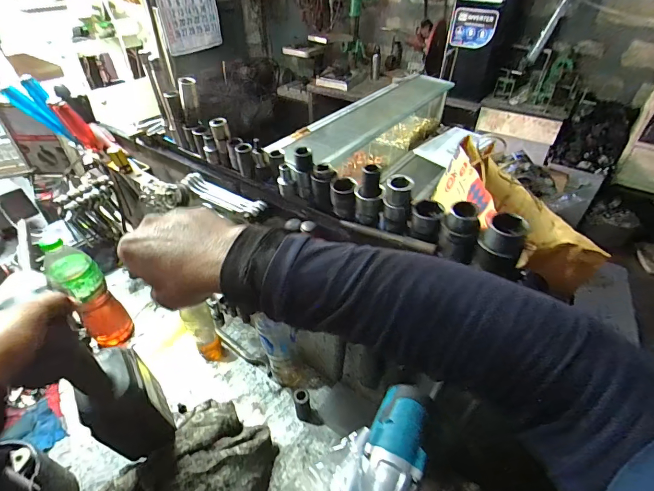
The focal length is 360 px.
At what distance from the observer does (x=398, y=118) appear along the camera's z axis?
2.519 ft

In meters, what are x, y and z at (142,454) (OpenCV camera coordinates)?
(-0.266, 0.302, 0.515)

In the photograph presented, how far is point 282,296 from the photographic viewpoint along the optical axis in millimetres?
243

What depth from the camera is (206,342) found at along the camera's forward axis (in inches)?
28.26

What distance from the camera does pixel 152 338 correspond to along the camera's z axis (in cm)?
80.1

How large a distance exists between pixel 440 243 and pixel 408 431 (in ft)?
0.613

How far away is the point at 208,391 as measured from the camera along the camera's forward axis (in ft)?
2.289

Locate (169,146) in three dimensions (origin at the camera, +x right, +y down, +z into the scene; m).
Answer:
(-0.257, -0.161, 0.581)

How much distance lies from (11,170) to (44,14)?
0.604m

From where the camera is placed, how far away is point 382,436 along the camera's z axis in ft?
1.163

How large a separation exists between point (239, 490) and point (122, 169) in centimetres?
55.4

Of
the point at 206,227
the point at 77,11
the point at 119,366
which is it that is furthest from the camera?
the point at 77,11

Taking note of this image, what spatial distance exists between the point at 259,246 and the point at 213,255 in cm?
3.6

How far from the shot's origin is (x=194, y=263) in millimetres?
265

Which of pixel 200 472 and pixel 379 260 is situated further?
pixel 200 472

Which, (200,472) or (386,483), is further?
(200,472)

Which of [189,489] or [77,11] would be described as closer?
[189,489]

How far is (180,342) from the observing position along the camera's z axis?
791 mm

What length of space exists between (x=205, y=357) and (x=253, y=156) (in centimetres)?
47.3

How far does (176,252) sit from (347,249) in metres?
0.131

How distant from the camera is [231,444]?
55.9 centimetres

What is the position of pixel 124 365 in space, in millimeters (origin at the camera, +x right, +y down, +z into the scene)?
(-272, 162, 480)

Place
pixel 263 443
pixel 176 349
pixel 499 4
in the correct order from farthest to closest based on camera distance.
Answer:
pixel 499 4 > pixel 176 349 > pixel 263 443
